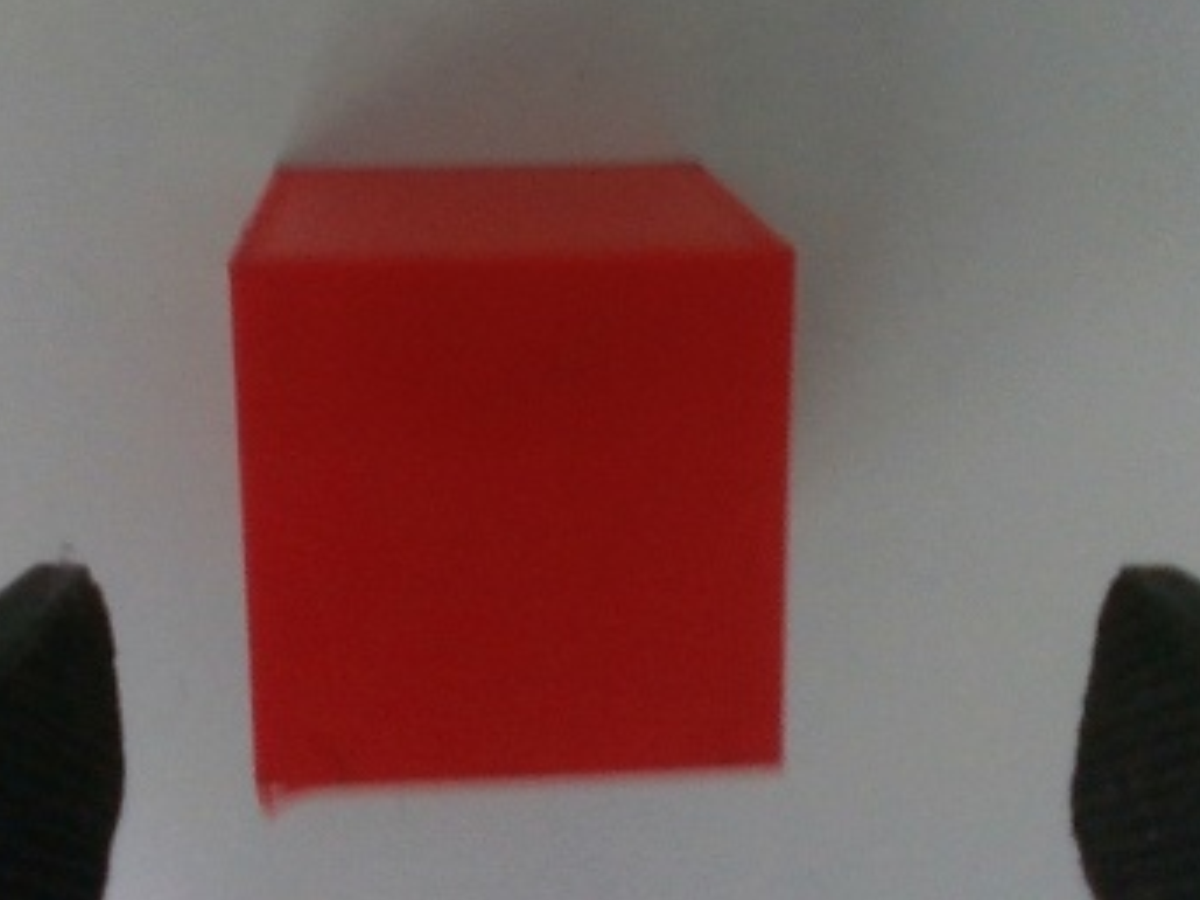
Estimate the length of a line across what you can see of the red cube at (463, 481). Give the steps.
Physical size ≈ 4.7 cm
Opposite edges: (243, 487), (785, 473)
Apparent size = sqrt((785 - 243)^2 + (487 - 473)^2) = 542 px
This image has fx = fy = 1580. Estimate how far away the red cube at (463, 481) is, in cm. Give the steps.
Distance = focal length * physical size / apparent size = 1580 * 4.7 / 542 = 13.7 cm
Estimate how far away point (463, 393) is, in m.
0.133
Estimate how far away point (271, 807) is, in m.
0.197
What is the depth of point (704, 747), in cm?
14.3
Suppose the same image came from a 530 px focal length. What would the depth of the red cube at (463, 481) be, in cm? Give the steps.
Distance = focal length * physical size / apparent size = 530 * 4.7 / 542 = 4.6 cm
